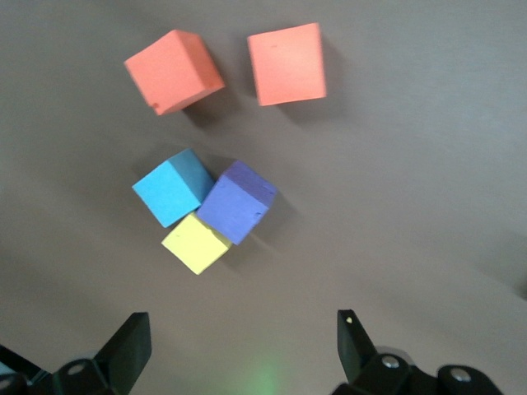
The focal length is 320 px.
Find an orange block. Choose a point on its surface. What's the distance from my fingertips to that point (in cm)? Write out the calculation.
Where the fingertips would meet: at (244, 314), depth: about 16.4 cm
Orange block: at (174, 73), depth: about 30.5 cm
Ahead = object depth - fingertip depth = 30.5 - 16.4 = 14.1 cm
Right of the fingertips: about -7.6 cm
Down from the fingertips: about -18.0 cm
Straight-line distance = sqrt(ahead^2 + right^2 + down^2) = sqrt(14.1^2 + (-7.6)^2 + (-18.0)^2) = 24.1 cm
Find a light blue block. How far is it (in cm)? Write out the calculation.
Location: (178, 185)
Opposite edges: (149, 208), (203, 167)
Size in the image = sqrt((203 - 149)^2 + (208 - 167)^2) = 68 px
Physical size: about 8.0 cm
Distance = focal length * physical size / size in the image = 320 * 8.0 / 68 = 37.6 cm
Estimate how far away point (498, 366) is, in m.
0.420
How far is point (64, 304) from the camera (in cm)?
54.1
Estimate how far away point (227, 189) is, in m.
0.338
